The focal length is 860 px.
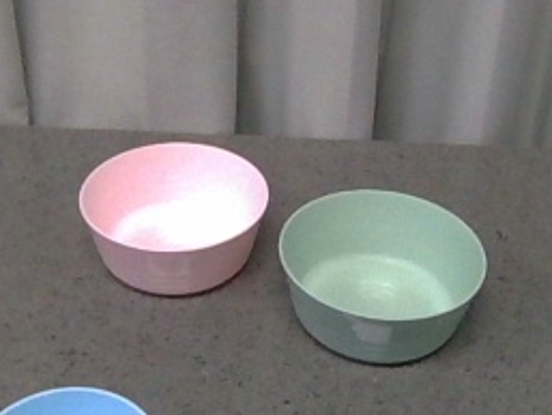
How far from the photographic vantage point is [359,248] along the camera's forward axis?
560 millimetres

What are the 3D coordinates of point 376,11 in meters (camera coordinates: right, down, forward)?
(0.077, -0.150, 0.651)

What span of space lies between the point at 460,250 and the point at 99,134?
32.1cm

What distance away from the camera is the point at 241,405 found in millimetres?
466

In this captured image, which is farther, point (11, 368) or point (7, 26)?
point (7, 26)

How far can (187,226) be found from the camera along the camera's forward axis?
0.594 meters

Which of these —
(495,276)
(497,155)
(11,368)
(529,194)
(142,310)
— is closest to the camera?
(11,368)

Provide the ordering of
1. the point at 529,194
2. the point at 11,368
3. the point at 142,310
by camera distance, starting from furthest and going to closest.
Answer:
the point at 529,194
the point at 142,310
the point at 11,368

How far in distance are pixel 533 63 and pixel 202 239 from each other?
1.059 ft

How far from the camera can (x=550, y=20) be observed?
69.0 cm

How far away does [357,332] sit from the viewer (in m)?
0.471

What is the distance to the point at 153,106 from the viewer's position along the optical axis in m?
0.694

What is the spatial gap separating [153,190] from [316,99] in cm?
17.1

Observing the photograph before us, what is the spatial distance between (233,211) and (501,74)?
0.258 metres

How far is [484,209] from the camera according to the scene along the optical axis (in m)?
0.630

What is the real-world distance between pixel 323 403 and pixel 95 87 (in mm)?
348

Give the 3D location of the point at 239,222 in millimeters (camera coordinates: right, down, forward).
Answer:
(-25, 9, 577)

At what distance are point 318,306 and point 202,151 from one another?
6.73 inches

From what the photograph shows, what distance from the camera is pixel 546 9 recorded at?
0.681 meters

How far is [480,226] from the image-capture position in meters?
0.611

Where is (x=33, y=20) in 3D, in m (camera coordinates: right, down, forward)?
(-0.195, -0.150, 0.667)

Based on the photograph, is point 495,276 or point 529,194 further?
point 529,194

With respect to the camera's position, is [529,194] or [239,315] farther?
[529,194]
